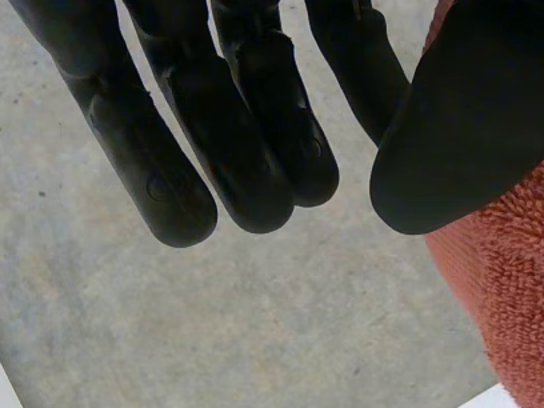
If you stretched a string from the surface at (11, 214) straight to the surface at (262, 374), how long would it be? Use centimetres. Close to 35.3 cm.
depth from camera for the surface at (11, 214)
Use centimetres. That's 64.7 cm.
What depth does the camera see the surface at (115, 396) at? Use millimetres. Close to 618 mm.
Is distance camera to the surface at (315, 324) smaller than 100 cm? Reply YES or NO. YES
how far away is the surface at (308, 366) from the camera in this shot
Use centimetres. Roughly 62.5 cm from the viewpoint.
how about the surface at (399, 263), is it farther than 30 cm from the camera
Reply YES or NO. YES
